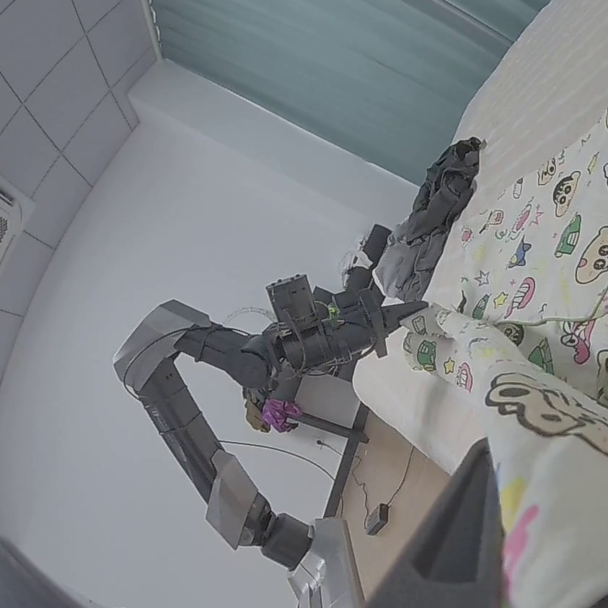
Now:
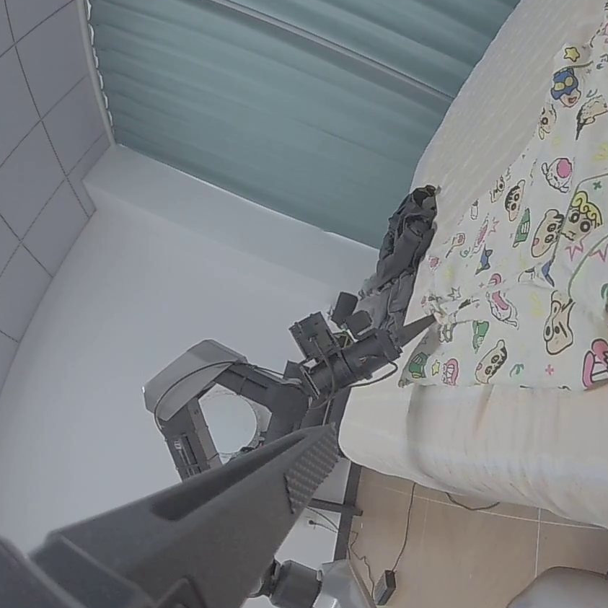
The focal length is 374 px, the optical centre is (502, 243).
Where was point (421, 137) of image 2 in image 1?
[474, 78]
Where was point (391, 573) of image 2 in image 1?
[385, 507]
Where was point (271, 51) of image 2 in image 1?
out of view
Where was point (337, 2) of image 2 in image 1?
out of view
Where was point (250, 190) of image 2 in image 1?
[295, 113]
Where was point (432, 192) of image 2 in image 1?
[476, 146]
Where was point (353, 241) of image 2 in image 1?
[395, 174]
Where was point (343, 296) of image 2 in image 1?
[378, 229]
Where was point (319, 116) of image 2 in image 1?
[370, 45]
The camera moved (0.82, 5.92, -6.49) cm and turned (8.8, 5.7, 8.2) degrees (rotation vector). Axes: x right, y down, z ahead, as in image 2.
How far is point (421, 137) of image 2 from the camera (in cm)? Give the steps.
Match in image 1: (474, 78)
Lens distortion: too large to triangulate
Depth by eye ≈ 210.4 cm
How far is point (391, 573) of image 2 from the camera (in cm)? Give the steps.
Match in image 1: (385, 507)
Lens distortion: too large to triangulate
Depth by eye ≈ 134.0 cm
